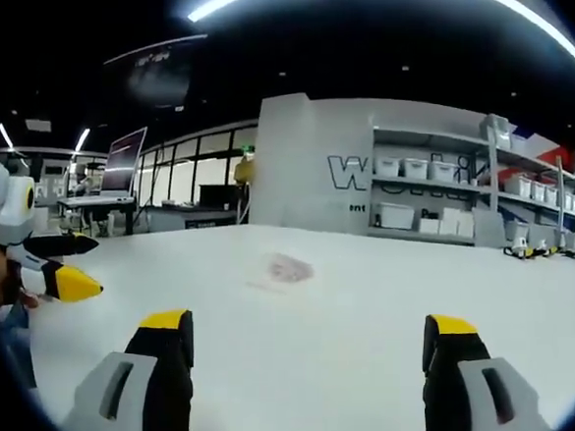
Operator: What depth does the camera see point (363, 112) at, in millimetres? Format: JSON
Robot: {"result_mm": 2628}
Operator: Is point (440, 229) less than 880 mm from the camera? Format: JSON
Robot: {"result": false}
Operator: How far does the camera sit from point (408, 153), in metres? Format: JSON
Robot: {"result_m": 2.396}
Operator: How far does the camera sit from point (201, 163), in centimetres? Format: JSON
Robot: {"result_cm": 429.4}
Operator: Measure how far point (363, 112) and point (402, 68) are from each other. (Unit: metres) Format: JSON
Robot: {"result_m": 0.948}
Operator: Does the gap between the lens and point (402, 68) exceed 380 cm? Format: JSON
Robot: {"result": false}
